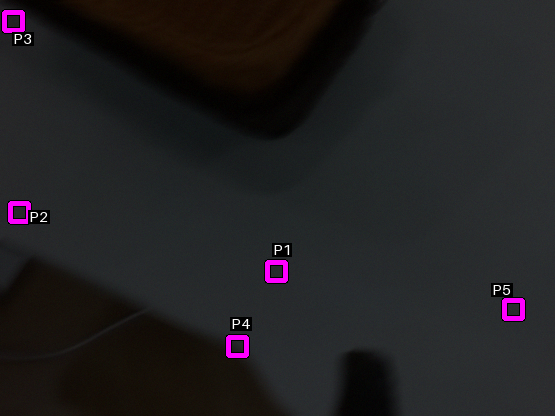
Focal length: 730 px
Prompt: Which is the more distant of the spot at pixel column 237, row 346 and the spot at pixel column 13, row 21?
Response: spot at pixel column 13, row 21

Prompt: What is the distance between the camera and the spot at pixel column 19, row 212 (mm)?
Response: 535

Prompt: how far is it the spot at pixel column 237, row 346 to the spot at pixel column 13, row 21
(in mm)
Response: 346

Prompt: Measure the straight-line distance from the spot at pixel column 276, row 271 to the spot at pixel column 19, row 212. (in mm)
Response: 193

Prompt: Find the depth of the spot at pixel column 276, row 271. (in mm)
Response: 501

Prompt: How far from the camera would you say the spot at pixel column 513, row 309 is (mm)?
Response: 479

